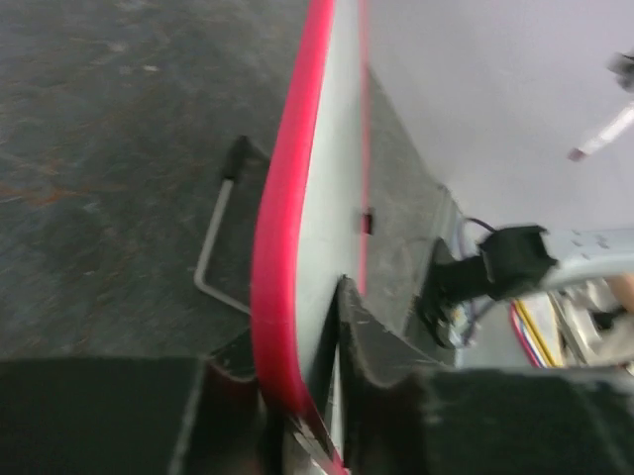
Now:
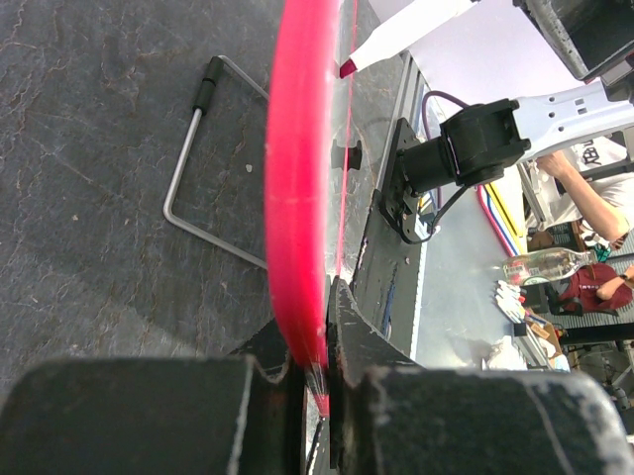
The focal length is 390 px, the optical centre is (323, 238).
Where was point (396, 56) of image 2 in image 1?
[435, 188]
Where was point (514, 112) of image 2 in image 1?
[543, 237]
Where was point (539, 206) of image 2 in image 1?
[575, 341]
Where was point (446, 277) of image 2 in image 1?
hidden
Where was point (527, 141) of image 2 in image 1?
[556, 261]
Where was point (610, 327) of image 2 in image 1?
out of view
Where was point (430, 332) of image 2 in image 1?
hidden
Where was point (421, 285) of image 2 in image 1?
hidden
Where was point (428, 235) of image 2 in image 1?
[462, 345]
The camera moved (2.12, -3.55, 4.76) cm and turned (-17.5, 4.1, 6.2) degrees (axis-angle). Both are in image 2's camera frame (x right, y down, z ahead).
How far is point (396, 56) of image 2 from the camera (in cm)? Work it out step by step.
Match in image 1: (435, 188)
Lens distortion: small
Corrected for the turn = (435, 188) rotated by (17.5, -4.1, -6.2) degrees = (401, 48)
Disparity in y = 48 - 56 = -8 px, too small to triangulate
Depth ≈ 65.4 cm
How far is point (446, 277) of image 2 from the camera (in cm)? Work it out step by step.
Match in image 1: hidden, so can't triangulate
Depth ≈ 57.3 cm
